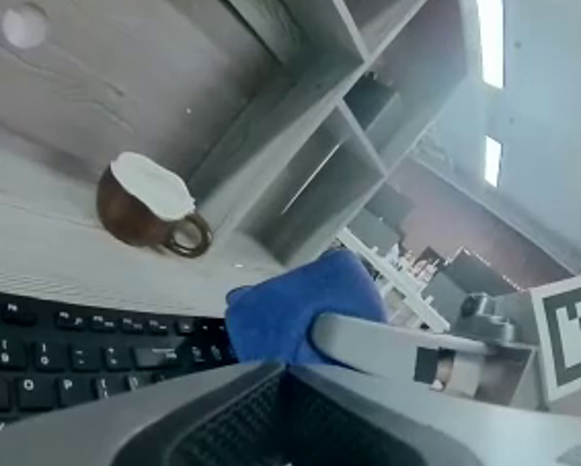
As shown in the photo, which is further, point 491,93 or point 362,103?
point 491,93

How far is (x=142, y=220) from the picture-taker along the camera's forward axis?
28.3cm

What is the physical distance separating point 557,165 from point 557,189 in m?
0.49

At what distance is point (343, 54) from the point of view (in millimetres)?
379

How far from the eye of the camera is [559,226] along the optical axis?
3722 millimetres

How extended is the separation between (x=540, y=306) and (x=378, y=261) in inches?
93.99

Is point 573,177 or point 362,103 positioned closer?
point 362,103

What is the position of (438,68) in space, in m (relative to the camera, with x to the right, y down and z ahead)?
(0.313, -0.342, 0.564)

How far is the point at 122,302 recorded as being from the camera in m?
0.23

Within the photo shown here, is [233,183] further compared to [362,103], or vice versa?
[362,103]

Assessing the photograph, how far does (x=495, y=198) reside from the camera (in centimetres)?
451.2

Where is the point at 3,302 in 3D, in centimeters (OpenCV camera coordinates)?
(-14.2, 3.7, 11.9)

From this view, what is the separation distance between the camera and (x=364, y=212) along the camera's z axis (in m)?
2.90

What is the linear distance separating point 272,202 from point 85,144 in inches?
14.95

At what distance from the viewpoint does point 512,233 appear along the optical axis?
4455 millimetres

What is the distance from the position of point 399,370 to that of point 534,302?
8.6 centimetres

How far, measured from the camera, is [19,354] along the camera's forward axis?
110 mm

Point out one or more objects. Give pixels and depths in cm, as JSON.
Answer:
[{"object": "cloth", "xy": [298, 302], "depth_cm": 20.2}]
